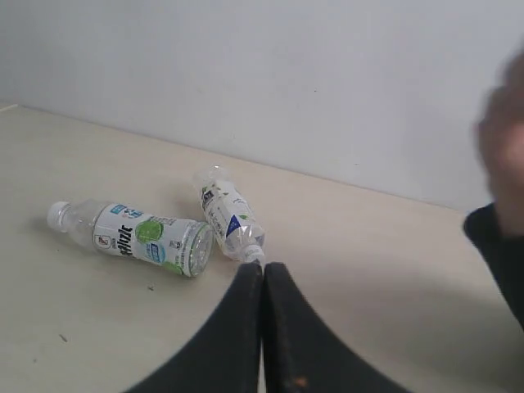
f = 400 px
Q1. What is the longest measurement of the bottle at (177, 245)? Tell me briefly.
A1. close to 0.228 m

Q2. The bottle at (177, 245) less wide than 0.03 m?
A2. No.

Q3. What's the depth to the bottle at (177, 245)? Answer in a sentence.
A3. The bottle at (177, 245) sits about 0.490 m away.

